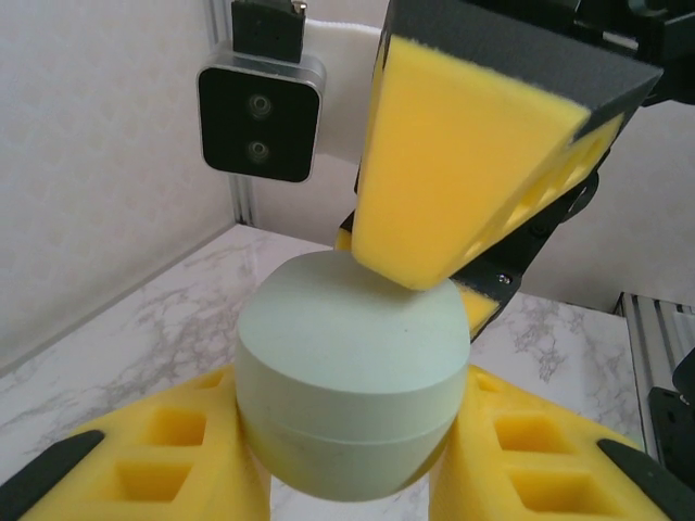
How far is the case at column 353, row 369 from me, looking through this camera in cm? Roughly is fine. Digits only.

6

How far is the point at column 46, row 395 from me, looking through this camera in cm? Roughly is fine. Digits only.

49

How far is the point at column 251, row 416 from me, looking through this camera in cm? Roughly is fine. Digits only.

6

How far is the point at column 466, row 396 from me, looking through this camera in cm? Roughly is fine. Digits only.

7

